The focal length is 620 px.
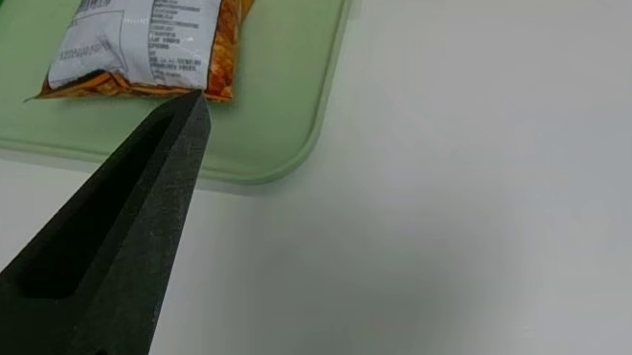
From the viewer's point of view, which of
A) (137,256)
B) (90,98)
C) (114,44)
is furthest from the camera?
(90,98)

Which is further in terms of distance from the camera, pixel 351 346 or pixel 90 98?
pixel 90 98

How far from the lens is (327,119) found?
12.77 inches

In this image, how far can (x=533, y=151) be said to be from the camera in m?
0.299

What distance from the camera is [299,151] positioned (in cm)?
31.9

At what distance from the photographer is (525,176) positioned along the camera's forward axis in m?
0.295

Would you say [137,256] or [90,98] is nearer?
[137,256]

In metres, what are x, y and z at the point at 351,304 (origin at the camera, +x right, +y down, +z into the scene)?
(0.017, 0.058, 0.288)

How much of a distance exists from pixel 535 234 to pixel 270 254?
12.6 cm

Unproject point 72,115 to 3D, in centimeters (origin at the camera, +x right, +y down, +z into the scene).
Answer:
(-12.9, -3.4, 34.8)

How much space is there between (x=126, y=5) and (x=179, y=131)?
21.3cm

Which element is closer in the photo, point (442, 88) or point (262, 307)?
point (262, 307)

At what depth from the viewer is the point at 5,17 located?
38.0 cm

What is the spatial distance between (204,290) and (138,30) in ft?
0.407

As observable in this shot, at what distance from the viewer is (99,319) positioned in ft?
0.255

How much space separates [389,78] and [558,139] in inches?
3.67

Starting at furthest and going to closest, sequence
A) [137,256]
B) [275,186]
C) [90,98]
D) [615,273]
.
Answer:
[90,98]
[275,186]
[615,273]
[137,256]

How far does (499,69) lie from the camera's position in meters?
0.319

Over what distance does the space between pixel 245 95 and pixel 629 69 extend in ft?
0.668

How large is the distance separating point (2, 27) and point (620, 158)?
1.153ft

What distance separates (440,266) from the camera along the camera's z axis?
287 mm

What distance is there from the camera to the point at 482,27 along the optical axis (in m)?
0.329

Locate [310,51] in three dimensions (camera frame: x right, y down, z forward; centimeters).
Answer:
(-0.2, -7.0, 34.0)
